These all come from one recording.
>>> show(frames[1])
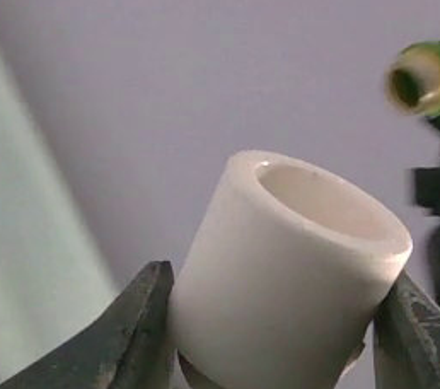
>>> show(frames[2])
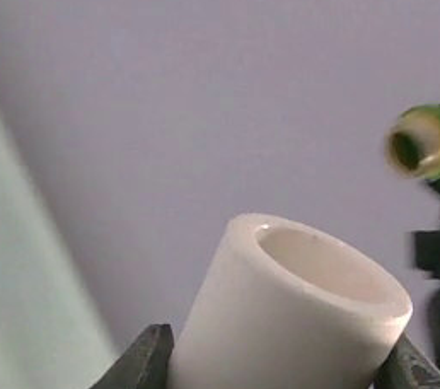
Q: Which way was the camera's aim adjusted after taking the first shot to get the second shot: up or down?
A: up
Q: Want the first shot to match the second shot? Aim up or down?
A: up
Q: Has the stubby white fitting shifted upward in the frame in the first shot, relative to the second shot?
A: yes
